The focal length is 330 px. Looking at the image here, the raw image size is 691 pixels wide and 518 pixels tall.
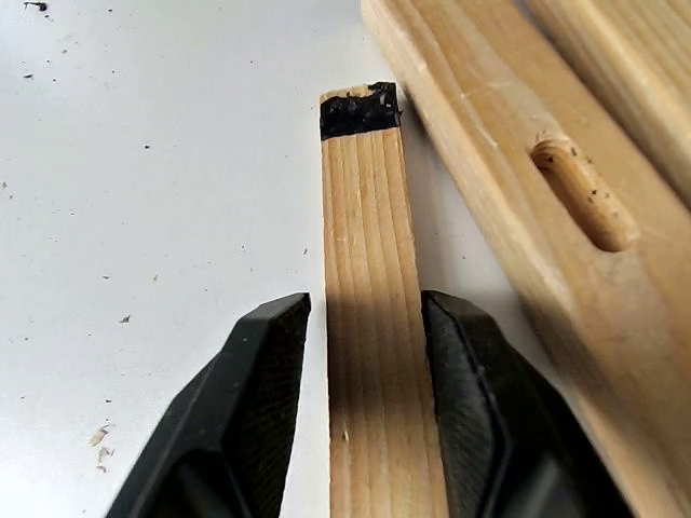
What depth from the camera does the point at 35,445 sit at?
10.5cm

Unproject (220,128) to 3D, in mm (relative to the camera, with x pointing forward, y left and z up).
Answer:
(138, 56, 63)

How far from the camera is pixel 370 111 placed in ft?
0.39

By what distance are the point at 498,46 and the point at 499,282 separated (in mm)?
75

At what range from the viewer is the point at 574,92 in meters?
0.10

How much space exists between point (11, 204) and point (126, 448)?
11.9 cm

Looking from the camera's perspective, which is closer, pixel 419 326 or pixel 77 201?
pixel 419 326

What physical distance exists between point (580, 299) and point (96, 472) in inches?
5.75

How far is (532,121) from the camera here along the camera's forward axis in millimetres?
94

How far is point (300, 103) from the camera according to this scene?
0.14m

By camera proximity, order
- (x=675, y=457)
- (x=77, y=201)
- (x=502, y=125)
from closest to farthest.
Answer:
(x=675, y=457), (x=502, y=125), (x=77, y=201)

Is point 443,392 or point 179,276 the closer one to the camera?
point 443,392

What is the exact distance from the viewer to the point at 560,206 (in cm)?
8.4

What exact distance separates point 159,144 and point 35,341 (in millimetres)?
89

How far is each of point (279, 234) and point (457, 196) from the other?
0.07m

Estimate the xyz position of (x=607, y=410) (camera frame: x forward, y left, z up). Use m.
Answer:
(0.077, -0.060, -0.031)

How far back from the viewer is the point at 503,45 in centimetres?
10.5

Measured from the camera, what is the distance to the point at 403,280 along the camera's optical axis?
99mm

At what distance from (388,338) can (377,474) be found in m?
0.03

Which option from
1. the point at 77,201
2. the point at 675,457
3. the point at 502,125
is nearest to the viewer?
the point at 675,457

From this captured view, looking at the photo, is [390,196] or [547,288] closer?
[547,288]

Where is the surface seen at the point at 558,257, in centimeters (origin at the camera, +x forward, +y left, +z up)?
(8.0, -5.0, 0.5)

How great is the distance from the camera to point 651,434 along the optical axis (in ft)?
0.22
